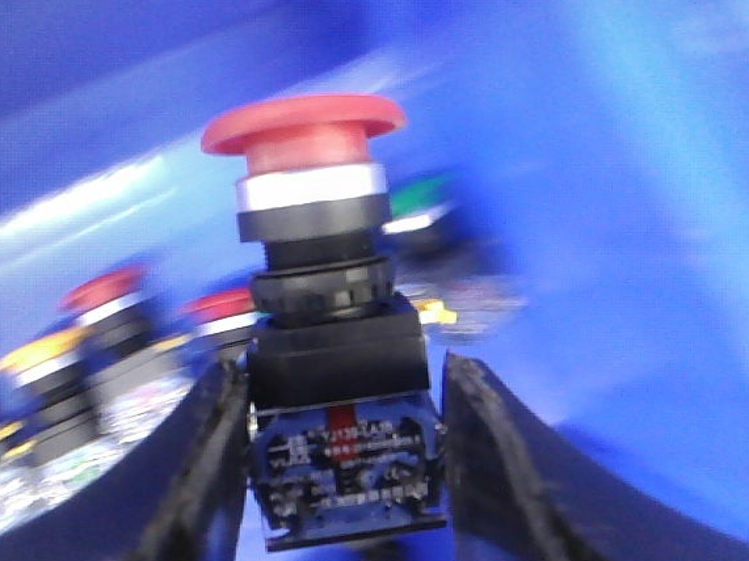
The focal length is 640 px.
### Okay, and how long is the red cap at pixel (318, 130) in metres? Number only.
0.036

### Tell me the width of the red cap at pixel (318, 130) in the real world. In metres, please. Number only.
0.011

### How far is the red cap at pixel (318, 130) from me, looking through this camera in metres? Number only.
0.105

